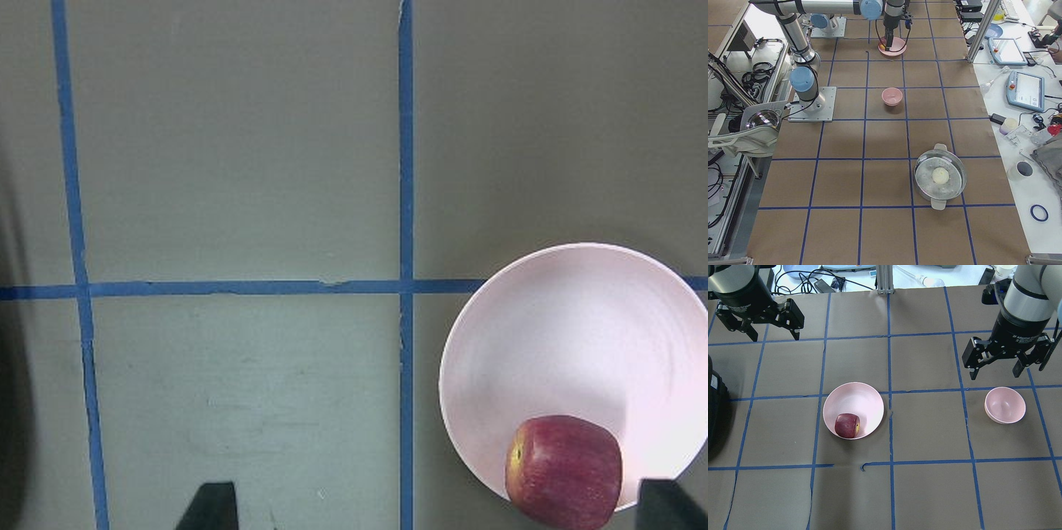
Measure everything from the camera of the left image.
The apple near (566, 473) has a width of 7.5 cm.
Along the camera's viewing axis, the plate near (603, 340) is 48.0 cm out.
Seen from the camera, the apple near (566, 473) lies at a depth of 42.3 cm.
Measured point to point, the plate near (603, 340) and the apple near (566, 473) are 11.0 cm apart.
